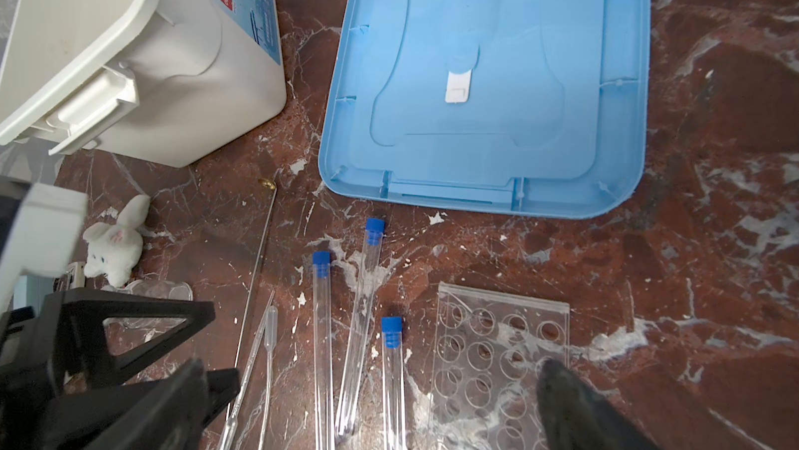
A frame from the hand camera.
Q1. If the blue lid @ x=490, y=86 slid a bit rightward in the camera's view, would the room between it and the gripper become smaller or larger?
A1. larger

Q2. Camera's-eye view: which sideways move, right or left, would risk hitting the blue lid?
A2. right

